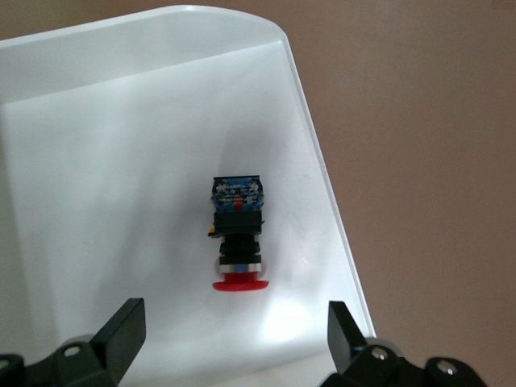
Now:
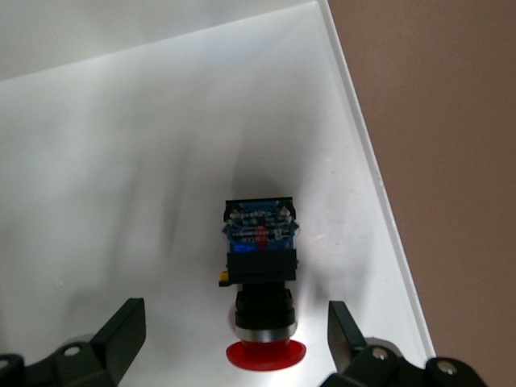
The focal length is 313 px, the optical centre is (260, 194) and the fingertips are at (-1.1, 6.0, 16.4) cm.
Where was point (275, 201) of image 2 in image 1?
[248, 178]
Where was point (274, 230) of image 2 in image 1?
[246, 197]
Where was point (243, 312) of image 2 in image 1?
[224, 253]
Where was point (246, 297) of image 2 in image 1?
[226, 244]
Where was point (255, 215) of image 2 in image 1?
[233, 187]
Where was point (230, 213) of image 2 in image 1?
[216, 186]
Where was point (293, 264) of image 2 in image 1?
[259, 220]
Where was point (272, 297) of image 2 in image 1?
[245, 243]
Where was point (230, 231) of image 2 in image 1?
[216, 198]
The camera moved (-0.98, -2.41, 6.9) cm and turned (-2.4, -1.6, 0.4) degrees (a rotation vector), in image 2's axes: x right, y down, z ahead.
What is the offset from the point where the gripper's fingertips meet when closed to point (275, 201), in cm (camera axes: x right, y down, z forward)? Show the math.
Match in image 1: (248, 178)
Lens distortion: small
With the camera's turn undone = (248, 178) rotated by (2.4, 1.6, -0.4) degrees = (257, 165)
Disparity in y = 165 - 201 = -36 px
Pixels from centre = 165 - 194 = -29 px
Depth = (focal length × move down - pixels from centre × move ahead) / disparity = (313 × (-2.41) - (-29) × 6.9) / (-36) = (-754.33 - (-200.1)) / (-36) = -554.23 / (-36) = 15.4 cm
Right of the camera = (x - centre x) × depth / focal length = (275 - 260) × 15.4 / 313 = 0.7 cm
Down from the camera = (y - centre y) × depth / focal length = (201 - 194) × 15.4 / 313 = 0.3 cm
From the fingertips = (right, down, depth) - fingertips = (0.7, 0.3, 15.4) - (-1.1, 6.0, 16.4) = (1.8, -5.7, -1.0) cm
Would closing now pinch that exact spot? no
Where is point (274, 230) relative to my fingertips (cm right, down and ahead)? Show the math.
Match in image 1: (246, 197)
Lens distortion: small
With the camera's turn undone = (246, 197) rotated by (2.4, 1.6, -0.4) degrees = (255, 184)
Disparity in y = 184 - 230 = -46 px
Pixels from centre = 184 - 194 = -10 px
Depth = (focal length × move down - pixels from centre × move ahead) / disparity = (313 × (-2.41) - (-10) × 6.9) / (-46) = (-754.33 - (-69)) / (-46) = -685.33 / (-46) = 14.9 cm
Right of the camera = (x - centre x) × depth / focal length = (274 - 260) × 14.9 / 313 = 0.7 cm
Down from the camera = (y - centre y) × depth / focal length = (230 - 194) × 14.9 / 313 = 1.7 cm
From the fingertips = (right, down, depth) - fingertips = (0.7, 1.7, 14.9) - (-1.1, 6.0, 16.4) = (1.8, -4.3, -1.5) cm
Would closing now pinch that exact spot? no
